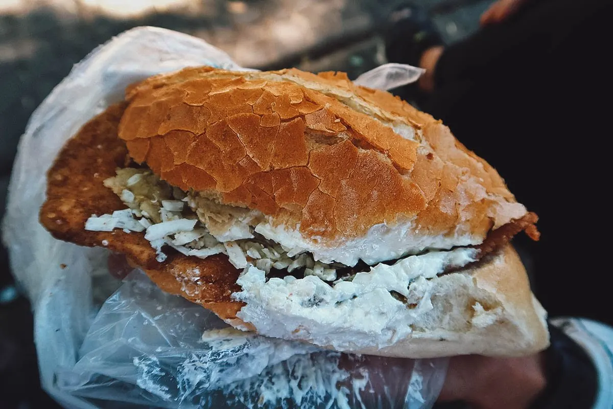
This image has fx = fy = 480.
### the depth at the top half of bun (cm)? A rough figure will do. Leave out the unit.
16

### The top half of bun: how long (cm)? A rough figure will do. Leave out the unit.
14

